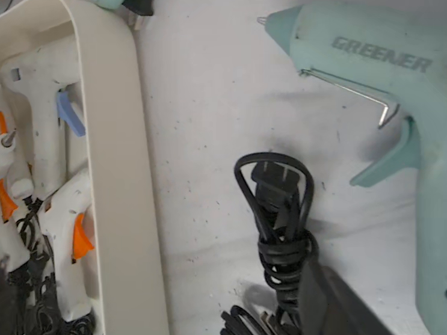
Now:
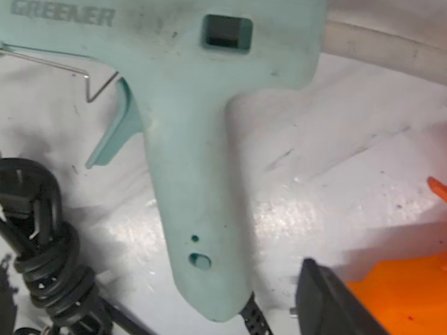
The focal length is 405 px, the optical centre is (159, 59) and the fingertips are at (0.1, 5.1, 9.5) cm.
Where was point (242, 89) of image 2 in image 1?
out of view
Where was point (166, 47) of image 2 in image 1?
out of view
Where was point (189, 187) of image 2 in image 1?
out of view
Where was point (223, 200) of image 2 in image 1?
out of view
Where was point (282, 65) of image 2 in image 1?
out of view
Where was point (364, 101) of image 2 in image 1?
out of view
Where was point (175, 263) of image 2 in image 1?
[424, 294]
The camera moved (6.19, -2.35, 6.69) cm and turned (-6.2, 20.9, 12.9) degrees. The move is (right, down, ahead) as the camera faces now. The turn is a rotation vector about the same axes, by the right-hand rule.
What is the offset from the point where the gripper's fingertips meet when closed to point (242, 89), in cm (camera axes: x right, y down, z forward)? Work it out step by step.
Same point in image 1: out of view, so can't triangulate
Estimated depth ≈ 14.7 cm
Right of the camera = (x - centre x) × depth / focal length = (242 - 159) × 14.7 / 405 = 3.0 cm
Down from the camera = (y - centre y) × depth / focal length = (89 - 59) × 14.7 / 405 = 1.1 cm
From the fingertips = (right, down, depth) - fingertips = (3.0, 1.1, 14.7) - (0.1, 5.1, 9.5) = (2.9, -4.0, 5.2) cm
Would the fingertips close on that exact spot? no
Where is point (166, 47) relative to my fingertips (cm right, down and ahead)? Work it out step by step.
Same point in image 1: out of view, so can't triangulate
Estimated depth ≈ 14.4 cm
Right of the camera = (x - centre x) × depth / focal length = (166 - 159) × 14.4 / 405 = 0.2 cm
Down from the camera = (y - centre y) × depth / focal length = (47 - 59) × 14.4 / 405 = -0.4 cm
From the fingertips = (right, down, depth) - fingertips = (0.2, -0.4, 14.4) - (0.1, 5.1, 9.5) = (0.1, -5.5, 4.9) cm
Would the fingertips close on that exact spot? no
